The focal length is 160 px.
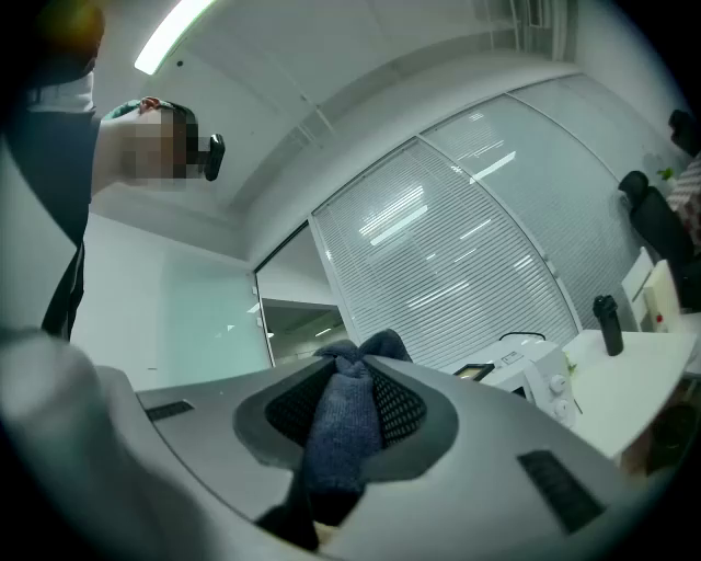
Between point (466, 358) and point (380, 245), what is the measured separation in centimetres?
76.4

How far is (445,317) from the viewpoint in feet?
2.441

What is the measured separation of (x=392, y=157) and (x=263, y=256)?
4.708ft

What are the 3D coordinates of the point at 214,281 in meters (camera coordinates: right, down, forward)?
(-1.174, 0.034, 1.188)

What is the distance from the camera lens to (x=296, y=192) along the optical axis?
144.9 cm

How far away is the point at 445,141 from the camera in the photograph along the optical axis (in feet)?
2.767

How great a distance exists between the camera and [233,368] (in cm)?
98.3

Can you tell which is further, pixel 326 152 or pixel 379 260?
pixel 326 152

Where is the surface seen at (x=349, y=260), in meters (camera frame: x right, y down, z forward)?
(-0.005, -0.110, 1.069)

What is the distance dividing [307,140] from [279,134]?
29.6 centimetres

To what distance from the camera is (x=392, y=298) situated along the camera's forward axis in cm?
89.4

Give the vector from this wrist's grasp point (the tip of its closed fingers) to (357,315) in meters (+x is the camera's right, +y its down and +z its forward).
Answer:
(0.048, 0.173, 0.861)

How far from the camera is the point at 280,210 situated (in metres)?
1.504

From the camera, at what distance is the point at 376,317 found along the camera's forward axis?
913 mm

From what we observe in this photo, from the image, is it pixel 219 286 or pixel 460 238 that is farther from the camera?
pixel 219 286

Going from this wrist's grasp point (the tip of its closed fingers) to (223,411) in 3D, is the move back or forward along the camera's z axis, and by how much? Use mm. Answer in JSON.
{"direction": "back", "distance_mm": 65}

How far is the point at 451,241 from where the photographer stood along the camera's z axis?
784 millimetres

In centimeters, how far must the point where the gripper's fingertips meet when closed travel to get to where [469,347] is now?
84.1

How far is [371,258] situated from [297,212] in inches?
33.12

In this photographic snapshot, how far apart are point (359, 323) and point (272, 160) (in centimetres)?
187.9

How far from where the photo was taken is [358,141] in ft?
3.941

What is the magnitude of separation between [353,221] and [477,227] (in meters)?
0.759

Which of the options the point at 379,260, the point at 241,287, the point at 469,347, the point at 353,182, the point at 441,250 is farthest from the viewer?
the point at 241,287

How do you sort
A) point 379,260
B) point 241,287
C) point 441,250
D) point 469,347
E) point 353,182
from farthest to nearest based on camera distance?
point 241,287 → point 353,182 → point 379,260 → point 441,250 → point 469,347

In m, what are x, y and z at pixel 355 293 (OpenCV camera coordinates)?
(0.029, 0.098, 1.005)

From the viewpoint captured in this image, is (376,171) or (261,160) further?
(261,160)

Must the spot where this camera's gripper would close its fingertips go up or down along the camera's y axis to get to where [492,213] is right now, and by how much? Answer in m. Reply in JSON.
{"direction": "up", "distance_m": 0.392}
